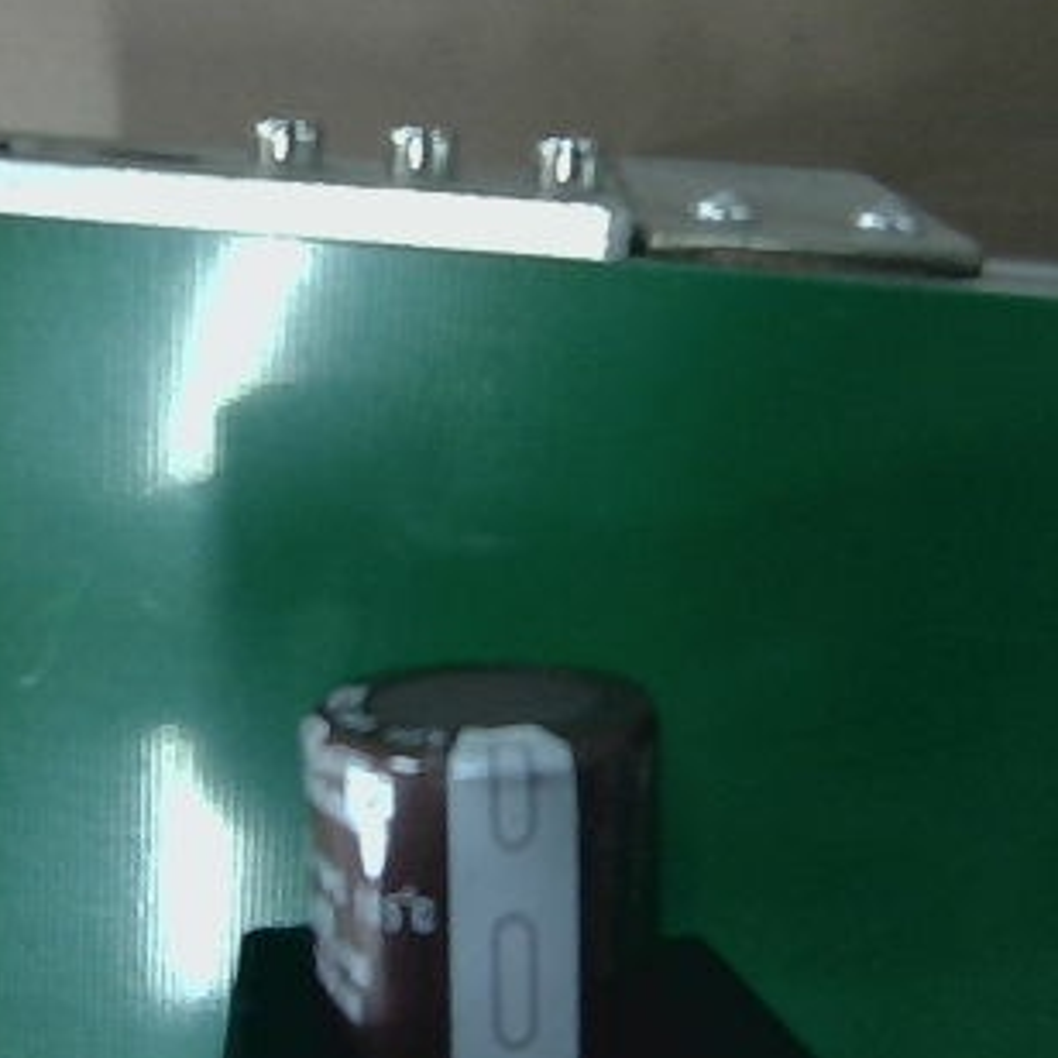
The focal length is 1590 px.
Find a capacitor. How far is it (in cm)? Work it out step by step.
Location: (482, 795)
Edge pixels: (317, 970), (633, 970)
Size in pixels = 633 - 317 = 316 px
Physical size ≈ 2.6 cm
Distance = focal length * physical size / size in pixels = 1590 * 2.6 / 316 = 13.1 cm
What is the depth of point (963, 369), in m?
0.155
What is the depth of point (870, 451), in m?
0.158
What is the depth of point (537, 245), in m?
0.153
